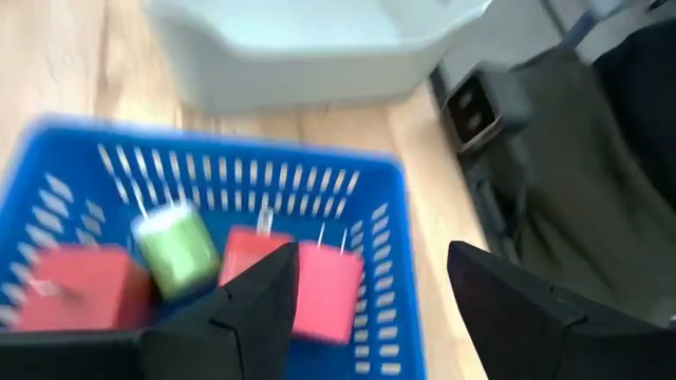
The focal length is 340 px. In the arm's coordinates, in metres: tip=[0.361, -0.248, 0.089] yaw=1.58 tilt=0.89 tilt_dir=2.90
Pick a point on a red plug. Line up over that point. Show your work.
Red plug: at (88, 291)
Going straight down, the gripper lands at: (327, 291)
Error right in the image ≈ -0.088 m
Error up in the image ≈ -0.010 m
Image right, in the arm's axes = (cos(yaw), sin(yaw)) = (cos(1.58), sin(1.58)) = (-0.009, 1.000)
Image up, in the arm's axes = (-sin(yaw), cos(yaw)) = (-1.000, -0.009)
Move = error right * image right + error up * image up = -0.088 * (-0.009, 1.000) + (-0.010) * (-1.000, -0.009) = (0.011, -0.088) m
New position = tip + move = (0.361, -0.248) + (0.011, -0.088) = (0.372, -0.336) m
Length of the move = sqrt(0.011^2 + (-0.088)^2) = 0.089 m
Lined up to begin with (within 0.02 m)? 0.089 >= 0.02, so no
